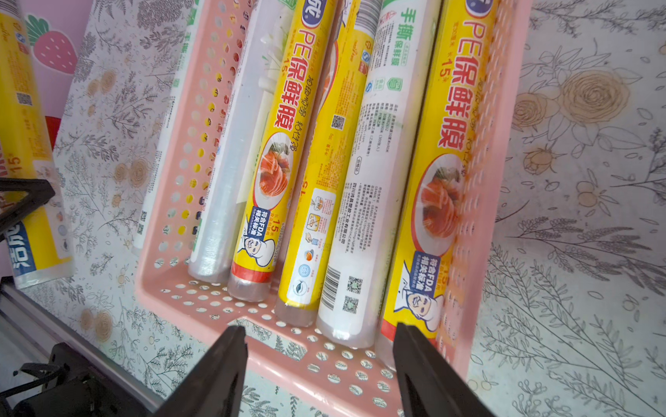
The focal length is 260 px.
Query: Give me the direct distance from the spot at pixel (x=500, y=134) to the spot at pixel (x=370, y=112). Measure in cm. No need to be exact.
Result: 9 centimeters
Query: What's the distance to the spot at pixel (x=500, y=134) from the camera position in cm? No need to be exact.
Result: 15 centimeters
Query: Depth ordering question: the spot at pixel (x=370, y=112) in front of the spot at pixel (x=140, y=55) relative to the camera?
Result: Yep
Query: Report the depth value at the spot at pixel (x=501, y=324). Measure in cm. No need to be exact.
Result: 21 centimeters
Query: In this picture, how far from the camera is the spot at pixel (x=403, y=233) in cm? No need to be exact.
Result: 20 centimeters
